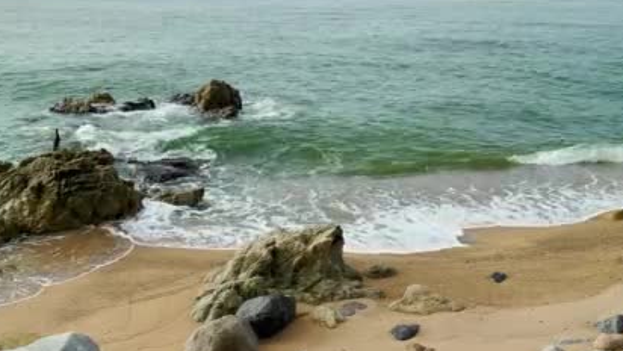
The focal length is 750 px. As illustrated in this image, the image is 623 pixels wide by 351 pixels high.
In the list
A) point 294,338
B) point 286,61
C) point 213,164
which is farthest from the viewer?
point 286,61

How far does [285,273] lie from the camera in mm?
15315

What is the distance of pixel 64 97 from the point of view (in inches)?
1416

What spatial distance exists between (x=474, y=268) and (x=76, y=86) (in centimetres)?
2733

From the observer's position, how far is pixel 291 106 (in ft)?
114

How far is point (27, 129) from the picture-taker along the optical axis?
99.2 ft

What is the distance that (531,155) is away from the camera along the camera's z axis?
89.8 feet

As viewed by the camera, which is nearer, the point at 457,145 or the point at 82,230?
the point at 82,230

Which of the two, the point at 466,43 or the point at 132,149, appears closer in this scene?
the point at 132,149

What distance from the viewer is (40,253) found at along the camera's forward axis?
18.4 meters

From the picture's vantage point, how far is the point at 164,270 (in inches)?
677

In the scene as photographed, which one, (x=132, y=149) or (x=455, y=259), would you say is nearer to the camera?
(x=455, y=259)

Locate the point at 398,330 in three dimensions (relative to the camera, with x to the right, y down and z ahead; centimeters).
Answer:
(150, 267, 1301)

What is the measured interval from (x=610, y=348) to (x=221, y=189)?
13.9m

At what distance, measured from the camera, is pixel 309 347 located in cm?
1280

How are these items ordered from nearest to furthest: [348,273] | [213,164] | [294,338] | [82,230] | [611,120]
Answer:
1. [294,338]
2. [348,273]
3. [82,230]
4. [213,164]
5. [611,120]

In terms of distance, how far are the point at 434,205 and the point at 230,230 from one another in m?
6.19

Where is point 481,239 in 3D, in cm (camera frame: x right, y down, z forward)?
(433, 164, 1918)

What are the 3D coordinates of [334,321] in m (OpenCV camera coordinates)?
(0.42, 2.65, 13.66)

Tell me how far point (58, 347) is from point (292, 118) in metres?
22.3

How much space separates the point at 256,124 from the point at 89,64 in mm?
18116

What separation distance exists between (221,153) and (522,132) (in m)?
12.4

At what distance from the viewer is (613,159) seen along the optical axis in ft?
87.7
